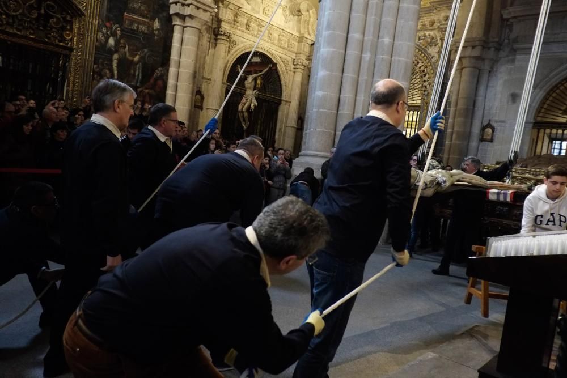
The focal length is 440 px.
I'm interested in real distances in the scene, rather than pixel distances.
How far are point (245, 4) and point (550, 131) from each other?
33.1 feet

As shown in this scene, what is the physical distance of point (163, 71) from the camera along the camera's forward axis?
12711 millimetres

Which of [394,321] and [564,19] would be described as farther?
[564,19]

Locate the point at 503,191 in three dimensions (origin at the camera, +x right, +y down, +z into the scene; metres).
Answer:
(2.98, 0.03, 5.91)

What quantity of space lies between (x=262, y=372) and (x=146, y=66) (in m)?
11.3

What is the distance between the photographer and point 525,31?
12.0m

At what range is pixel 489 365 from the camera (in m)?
2.36

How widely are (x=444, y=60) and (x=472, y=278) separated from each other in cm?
288

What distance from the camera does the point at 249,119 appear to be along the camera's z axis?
1586 cm

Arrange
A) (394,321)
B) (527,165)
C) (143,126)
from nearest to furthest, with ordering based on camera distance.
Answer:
(394,321) → (143,126) → (527,165)

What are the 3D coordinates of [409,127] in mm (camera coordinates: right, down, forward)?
(4556, -2221, 15852)

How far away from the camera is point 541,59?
38.8 ft

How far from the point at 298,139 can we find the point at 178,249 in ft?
53.0

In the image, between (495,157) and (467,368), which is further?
(495,157)

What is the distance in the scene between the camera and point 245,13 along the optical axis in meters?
14.6

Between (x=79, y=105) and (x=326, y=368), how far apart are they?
35.4 ft

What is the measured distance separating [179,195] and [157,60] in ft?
35.8

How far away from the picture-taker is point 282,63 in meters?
16.2

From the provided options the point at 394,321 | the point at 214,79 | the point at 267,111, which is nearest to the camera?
the point at 394,321

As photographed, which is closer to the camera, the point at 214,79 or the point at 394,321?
the point at 394,321

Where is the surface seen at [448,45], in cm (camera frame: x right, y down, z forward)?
(184, -160, 488)

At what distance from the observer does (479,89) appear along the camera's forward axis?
1274 cm

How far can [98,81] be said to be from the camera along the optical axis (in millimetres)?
11414
